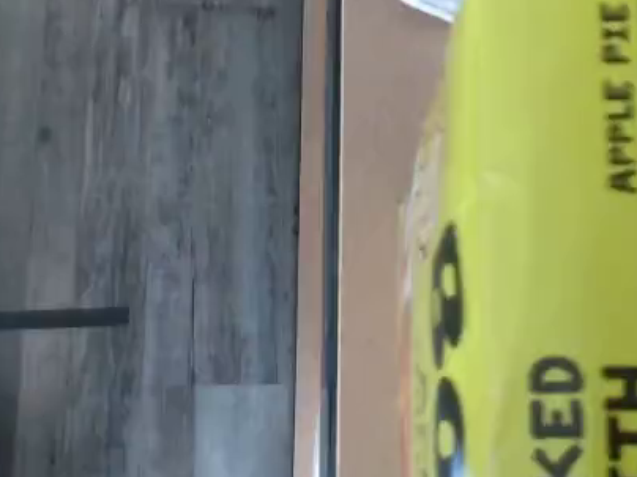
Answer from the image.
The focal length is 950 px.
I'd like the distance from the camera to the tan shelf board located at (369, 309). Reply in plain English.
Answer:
The camera is separated from the tan shelf board located at (369, 309) by 11.0 in.
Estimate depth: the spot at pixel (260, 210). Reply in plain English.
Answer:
The spot at pixel (260, 210) has a depth from the camera of 41.0 in.
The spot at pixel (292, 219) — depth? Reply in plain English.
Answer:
The camera is separated from the spot at pixel (292, 219) by 41.0 in.
